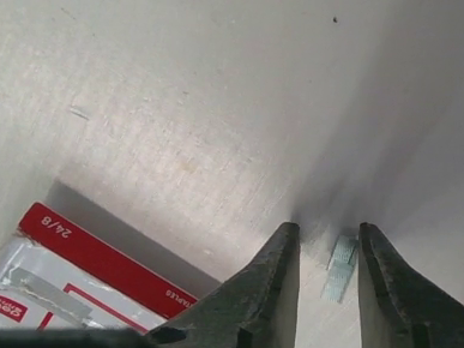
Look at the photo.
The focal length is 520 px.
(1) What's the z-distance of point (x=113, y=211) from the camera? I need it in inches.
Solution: 6.3
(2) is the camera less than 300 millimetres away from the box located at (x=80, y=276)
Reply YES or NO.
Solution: YES
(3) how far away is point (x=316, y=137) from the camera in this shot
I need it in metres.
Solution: 0.137
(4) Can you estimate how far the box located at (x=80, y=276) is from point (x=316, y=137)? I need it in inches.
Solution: 2.9
